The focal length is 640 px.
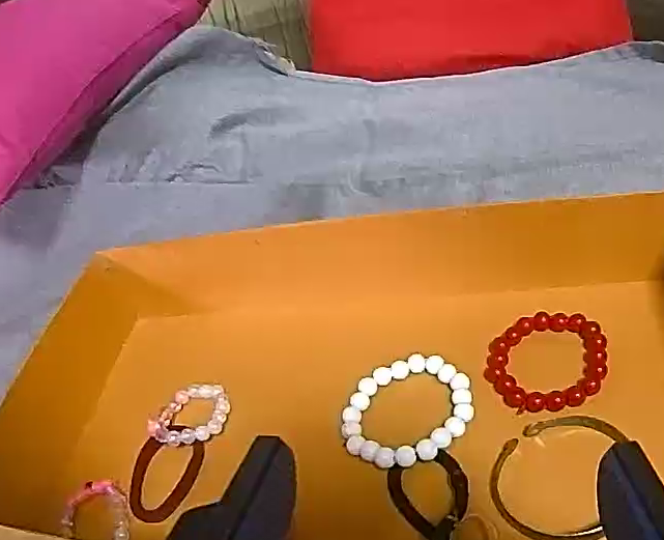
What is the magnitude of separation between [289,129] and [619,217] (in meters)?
0.356

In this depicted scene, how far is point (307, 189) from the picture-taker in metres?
0.507

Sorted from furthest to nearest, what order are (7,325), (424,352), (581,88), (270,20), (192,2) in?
(270,20) → (192,2) → (581,88) → (7,325) → (424,352)

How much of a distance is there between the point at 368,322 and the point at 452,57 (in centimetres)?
45.0

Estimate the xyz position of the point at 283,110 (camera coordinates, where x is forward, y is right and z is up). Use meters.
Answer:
(0.612, -0.050, 0.156)

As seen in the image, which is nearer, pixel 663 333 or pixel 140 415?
pixel 663 333

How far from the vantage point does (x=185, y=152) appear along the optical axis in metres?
0.576

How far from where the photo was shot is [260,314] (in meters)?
0.397

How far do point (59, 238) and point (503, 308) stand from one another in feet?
1.387

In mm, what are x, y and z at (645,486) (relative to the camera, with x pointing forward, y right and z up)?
(87, 49, -35)

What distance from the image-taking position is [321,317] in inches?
14.93

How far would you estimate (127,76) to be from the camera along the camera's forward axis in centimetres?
61.1

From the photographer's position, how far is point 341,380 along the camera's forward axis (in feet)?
1.098

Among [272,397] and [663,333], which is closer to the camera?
[663,333]

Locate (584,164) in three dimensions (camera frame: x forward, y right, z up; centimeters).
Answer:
(43.5, 18.3, 7.9)

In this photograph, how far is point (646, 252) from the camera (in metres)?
0.311

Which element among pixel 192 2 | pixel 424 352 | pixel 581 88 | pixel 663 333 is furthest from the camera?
pixel 192 2

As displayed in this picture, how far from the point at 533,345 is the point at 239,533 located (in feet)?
0.829

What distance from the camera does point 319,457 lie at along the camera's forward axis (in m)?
0.299

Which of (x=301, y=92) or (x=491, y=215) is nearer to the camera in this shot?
(x=491, y=215)

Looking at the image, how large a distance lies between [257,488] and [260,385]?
0.255 metres

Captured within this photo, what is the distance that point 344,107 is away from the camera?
0.613 m

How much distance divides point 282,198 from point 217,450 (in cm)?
24.3
